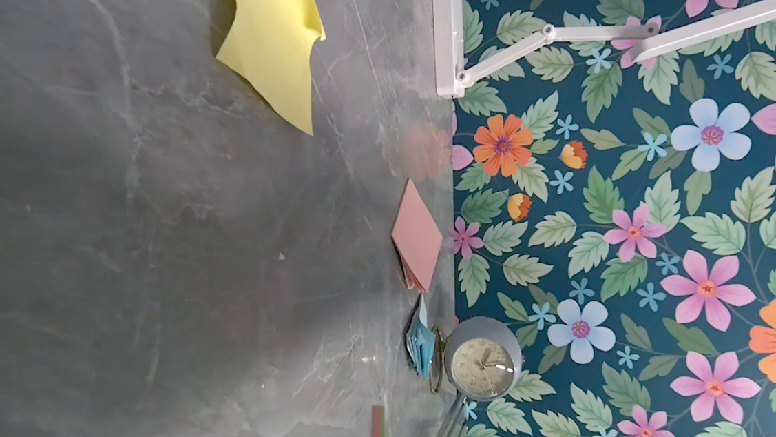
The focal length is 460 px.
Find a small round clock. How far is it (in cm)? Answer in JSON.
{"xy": [482, 353], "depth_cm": 52.1}
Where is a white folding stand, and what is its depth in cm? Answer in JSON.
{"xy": [454, 78], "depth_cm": 56.2}
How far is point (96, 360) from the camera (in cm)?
14.3
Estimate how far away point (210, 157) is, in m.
0.192
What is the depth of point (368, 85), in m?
0.359
